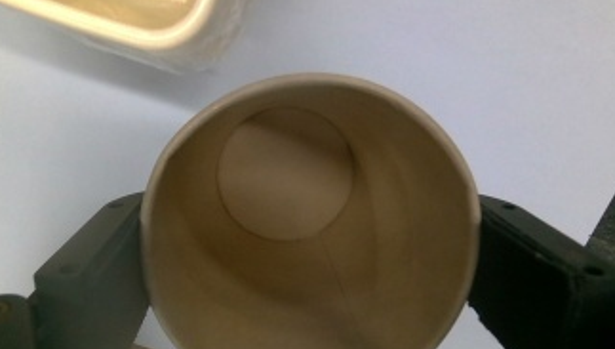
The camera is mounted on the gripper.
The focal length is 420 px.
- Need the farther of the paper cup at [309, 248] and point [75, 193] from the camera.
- The more distant is point [75, 193].
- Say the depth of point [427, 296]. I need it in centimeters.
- 10.2 centimeters, roughly.
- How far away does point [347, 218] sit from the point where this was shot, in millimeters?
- Roughly 178 millimeters from the viewpoint.
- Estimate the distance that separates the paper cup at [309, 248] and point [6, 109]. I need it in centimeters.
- Straight line: 28.4 centimeters.
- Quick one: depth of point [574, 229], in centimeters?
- 39.0 centimeters, roughly.
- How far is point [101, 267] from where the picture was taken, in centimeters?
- About 6.7 centimeters from the camera.
